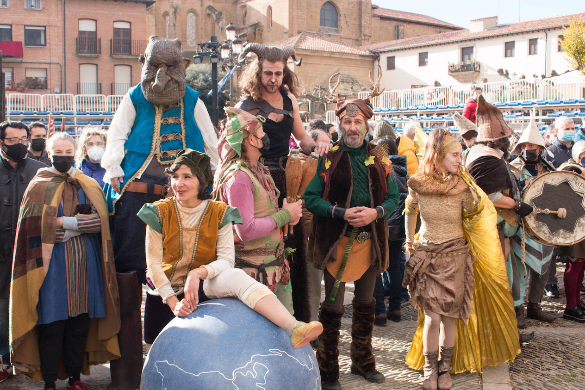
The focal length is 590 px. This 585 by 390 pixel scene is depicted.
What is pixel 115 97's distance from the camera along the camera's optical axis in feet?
108

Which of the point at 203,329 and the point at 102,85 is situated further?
the point at 102,85

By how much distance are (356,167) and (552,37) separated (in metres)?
39.4

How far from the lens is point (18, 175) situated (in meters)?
4.68

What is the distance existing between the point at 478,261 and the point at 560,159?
13.8 ft

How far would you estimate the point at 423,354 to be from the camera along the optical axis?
4569 mm

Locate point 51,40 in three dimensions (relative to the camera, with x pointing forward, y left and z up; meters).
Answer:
(42.40, 17.40, 11.20)

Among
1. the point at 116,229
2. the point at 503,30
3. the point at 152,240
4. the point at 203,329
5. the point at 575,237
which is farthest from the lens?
the point at 503,30

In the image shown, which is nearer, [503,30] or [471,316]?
[471,316]

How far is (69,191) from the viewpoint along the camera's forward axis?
418cm

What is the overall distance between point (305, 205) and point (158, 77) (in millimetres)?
1505

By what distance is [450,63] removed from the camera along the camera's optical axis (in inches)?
1716

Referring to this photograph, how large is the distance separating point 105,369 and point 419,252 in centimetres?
270

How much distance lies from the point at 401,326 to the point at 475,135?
6.70 feet

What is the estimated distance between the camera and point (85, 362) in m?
4.37

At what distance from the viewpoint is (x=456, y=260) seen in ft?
14.6

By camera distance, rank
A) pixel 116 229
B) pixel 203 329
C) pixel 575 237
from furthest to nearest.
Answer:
pixel 575 237, pixel 116 229, pixel 203 329

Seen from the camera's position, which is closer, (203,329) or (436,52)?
(203,329)

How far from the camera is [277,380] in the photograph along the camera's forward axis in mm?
2767

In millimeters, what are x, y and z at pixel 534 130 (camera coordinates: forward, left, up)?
(5758, -2373, 631)

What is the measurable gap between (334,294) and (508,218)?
1.87 metres

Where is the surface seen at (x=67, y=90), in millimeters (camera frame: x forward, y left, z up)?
(42841, 16385, 7628)

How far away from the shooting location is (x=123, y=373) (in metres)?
4.28
